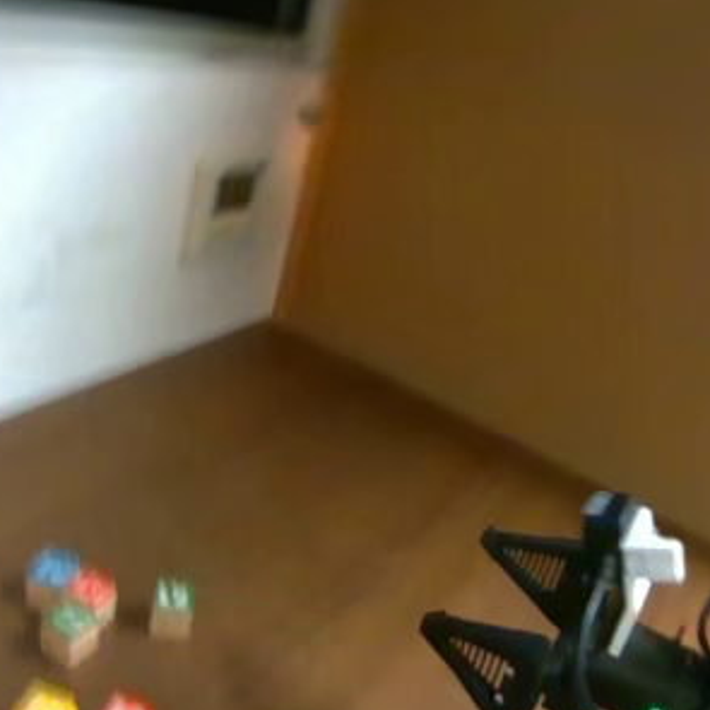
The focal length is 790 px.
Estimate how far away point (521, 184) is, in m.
0.995
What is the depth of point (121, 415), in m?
0.884
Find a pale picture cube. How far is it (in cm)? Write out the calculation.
Location: (174, 593)
Edge pixels: (169, 636), (176, 578)
Span in pixels = sqrt((176 - 169)^2 + (636 - 578)^2) = 58 px
Real span ≈ 4.5 cm
Distance = focal length * real span / span in pixels = 790 * 4.5 / 58 = 61.3 cm
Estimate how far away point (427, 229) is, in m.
1.077
